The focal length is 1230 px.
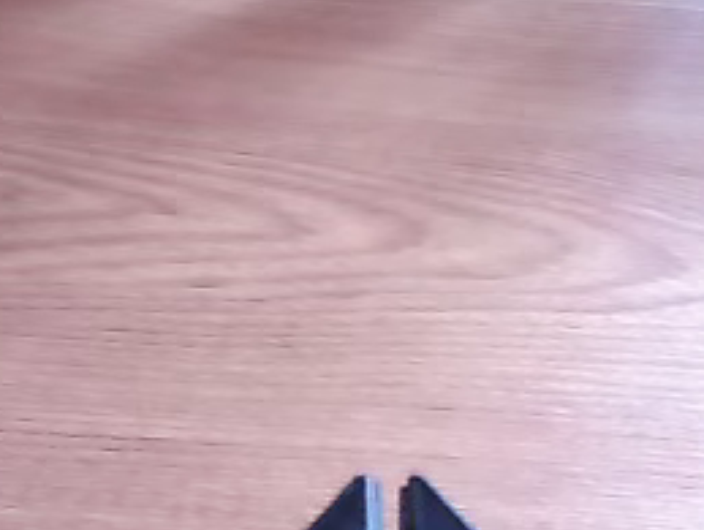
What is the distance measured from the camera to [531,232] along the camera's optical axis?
0.31 m

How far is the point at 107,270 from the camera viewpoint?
304 millimetres

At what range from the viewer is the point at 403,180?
328 mm

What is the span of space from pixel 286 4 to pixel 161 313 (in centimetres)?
14.7

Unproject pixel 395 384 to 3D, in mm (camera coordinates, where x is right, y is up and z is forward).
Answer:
(10, -27, 273)

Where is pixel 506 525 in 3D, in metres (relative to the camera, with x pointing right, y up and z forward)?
(0.031, -0.052, 0.243)

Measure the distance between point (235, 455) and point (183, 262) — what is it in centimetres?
6.4

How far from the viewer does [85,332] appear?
28.8 centimetres

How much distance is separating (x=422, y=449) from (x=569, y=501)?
0.106 feet

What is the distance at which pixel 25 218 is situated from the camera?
0.32m

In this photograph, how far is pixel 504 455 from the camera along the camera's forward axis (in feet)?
0.84

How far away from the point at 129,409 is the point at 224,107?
116mm

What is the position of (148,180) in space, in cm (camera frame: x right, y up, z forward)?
(-5.5, 2.3, 33.1)

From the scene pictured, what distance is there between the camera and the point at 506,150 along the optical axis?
0.34 m

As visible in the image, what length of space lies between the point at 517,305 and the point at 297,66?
0.12 metres

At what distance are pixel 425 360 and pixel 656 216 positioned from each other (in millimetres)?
78

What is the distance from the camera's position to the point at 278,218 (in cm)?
31.7

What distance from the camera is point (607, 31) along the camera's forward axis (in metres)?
0.38
